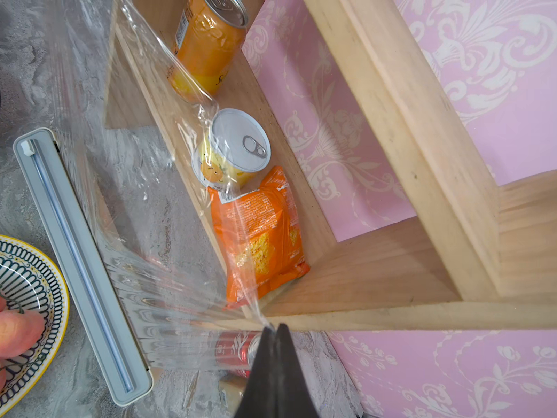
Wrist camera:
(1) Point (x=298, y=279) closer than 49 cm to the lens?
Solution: Yes.
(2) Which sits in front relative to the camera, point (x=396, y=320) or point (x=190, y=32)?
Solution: point (x=396, y=320)
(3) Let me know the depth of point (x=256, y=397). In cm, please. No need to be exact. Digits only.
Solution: 6
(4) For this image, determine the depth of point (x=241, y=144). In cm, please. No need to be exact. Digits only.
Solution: 26
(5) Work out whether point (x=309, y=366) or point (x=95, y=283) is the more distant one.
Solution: point (x=309, y=366)
